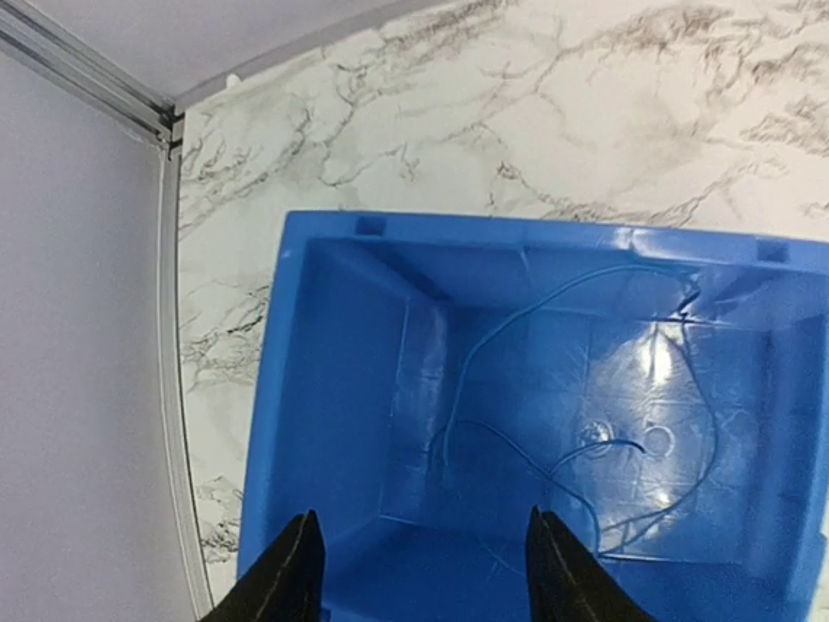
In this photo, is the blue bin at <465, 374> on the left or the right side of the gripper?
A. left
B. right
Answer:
B
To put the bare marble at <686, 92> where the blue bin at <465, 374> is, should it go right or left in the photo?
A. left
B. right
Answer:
A
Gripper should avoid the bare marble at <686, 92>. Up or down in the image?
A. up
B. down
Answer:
B
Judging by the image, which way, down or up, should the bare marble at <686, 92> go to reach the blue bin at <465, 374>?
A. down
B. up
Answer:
A
